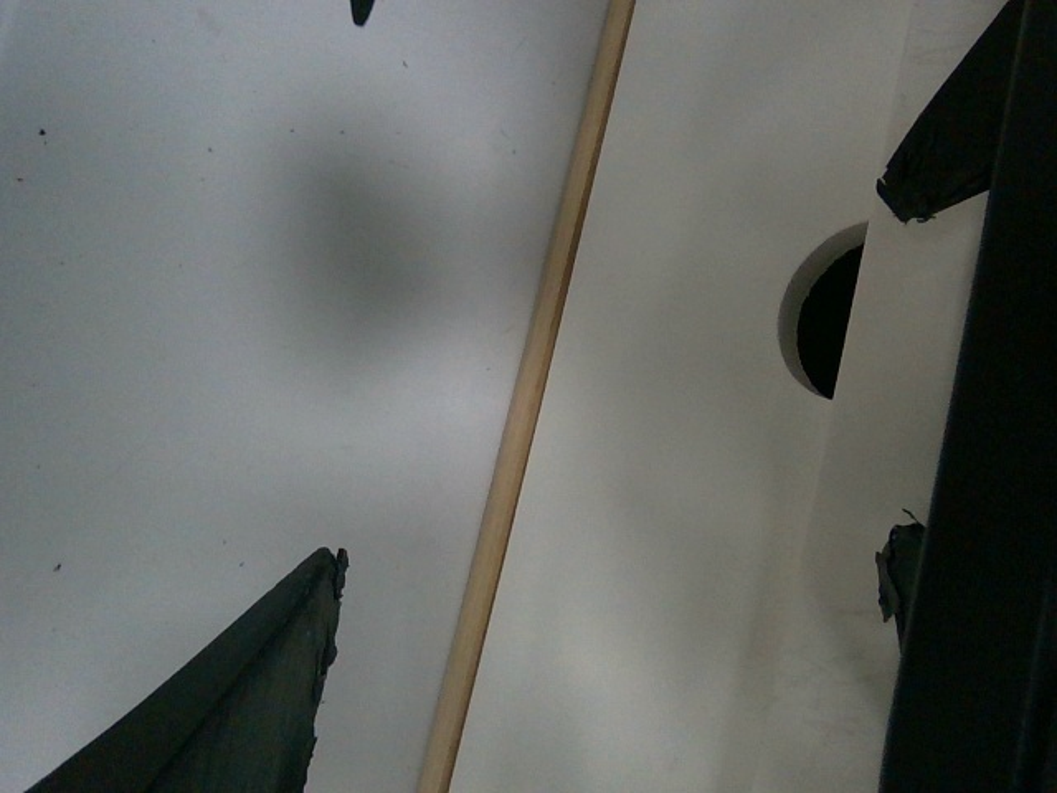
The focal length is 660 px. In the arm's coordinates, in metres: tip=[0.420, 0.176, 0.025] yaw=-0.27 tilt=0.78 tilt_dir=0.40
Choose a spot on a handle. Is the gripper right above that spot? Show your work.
Handle: pixel (991, 415)
Spot straight below the gripper: (309, 452)
Offset right in the picture ≈ 0.002 m
Offset up in the picture ≈ 0.026 m
Picture right, in the arm's axes = (cos(yaw), sin(yaw)) = (cos(-0.27), sin(-0.27)) = (0.964, -0.267)
Picture up, in the arm's axes = (-sin(yaw), cos(yaw)) = (0.267, 0.964)
Move = offset right × picture right + offset up × picture up = 0.002 × (0.964, -0.267) + 0.026 × (0.267, 0.964) = (0.009, 0.025) m
New position = tip + move = (0.420, 0.176) + (0.009, 0.025) = (0.429, 0.201) m
Distance to move = √(0.009² + 0.025²) = 0.027 m
Lined up (within 0.02 m)? 0.027 ≥ 0.02, so no
